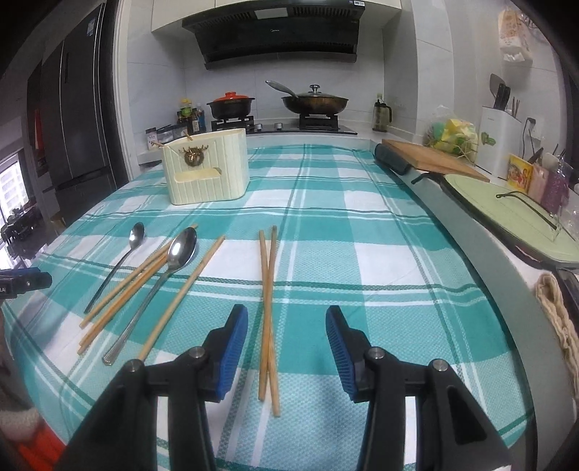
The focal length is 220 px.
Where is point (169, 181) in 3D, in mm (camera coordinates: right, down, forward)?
(-224, -133, 374)

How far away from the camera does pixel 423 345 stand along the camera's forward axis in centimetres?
15.0

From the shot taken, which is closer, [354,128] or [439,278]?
[439,278]

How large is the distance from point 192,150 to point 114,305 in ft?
0.925

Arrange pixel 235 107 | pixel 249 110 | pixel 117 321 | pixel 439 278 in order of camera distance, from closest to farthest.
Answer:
1. pixel 117 321
2. pixel 439 278
3. pixel 235 107
4. pixel 249 110

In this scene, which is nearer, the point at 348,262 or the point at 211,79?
the point at 348,262

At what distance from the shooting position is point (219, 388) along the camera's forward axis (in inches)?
2.38

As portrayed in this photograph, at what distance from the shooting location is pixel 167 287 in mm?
221

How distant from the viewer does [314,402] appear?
0.125 metres

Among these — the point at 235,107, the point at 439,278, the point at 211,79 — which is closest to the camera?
the point at 439,278

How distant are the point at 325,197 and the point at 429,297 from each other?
259 mm

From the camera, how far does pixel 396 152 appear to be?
0.471 m

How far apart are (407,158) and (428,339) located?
1.323ft

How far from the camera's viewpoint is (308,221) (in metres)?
0.326

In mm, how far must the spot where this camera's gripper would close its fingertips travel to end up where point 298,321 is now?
63

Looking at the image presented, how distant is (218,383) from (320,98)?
39.58 inches

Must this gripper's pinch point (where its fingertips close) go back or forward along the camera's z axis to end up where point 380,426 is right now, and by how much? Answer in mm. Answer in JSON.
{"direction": "back", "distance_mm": 88}

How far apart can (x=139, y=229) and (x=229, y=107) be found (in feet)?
2.878

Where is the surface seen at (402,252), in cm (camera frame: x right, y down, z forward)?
(14.8, 0.3, 25.4)

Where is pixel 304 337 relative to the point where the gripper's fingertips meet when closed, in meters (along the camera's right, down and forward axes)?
(0.014, 0.035, 0.043)

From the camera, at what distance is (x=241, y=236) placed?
0.300 metres

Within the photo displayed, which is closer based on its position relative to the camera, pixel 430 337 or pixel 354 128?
pixel 430 337

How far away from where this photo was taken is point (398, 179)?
0.495 meters

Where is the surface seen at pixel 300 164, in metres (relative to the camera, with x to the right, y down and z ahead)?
(0.040, -0.238, 0.583)

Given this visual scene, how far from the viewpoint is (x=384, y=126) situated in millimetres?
1007

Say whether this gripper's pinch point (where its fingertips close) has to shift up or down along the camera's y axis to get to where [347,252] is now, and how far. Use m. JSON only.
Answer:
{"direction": "up", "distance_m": 0.034}

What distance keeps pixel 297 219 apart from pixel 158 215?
26.8cm
